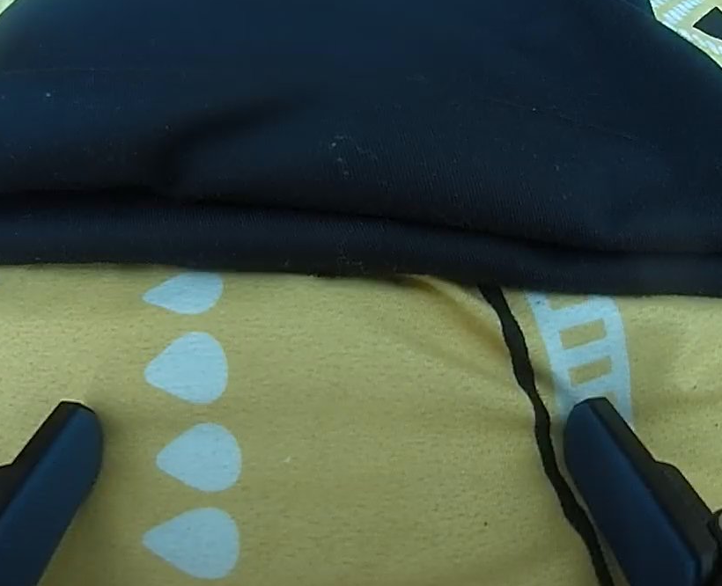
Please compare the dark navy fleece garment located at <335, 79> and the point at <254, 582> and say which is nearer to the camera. the point at <254, 582>
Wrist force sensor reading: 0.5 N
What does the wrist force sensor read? The wrist force sensor reads 0.5 N.
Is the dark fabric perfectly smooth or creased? Creased, with folds
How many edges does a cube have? A cube has 12 edges.
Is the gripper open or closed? The gripper is open, with its two fingers set wide apart.
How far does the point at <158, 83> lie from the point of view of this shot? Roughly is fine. 106 millimetres
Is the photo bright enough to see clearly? Yes, the scene is lit well enough to see clearly, though the dark fabric shows less detail.
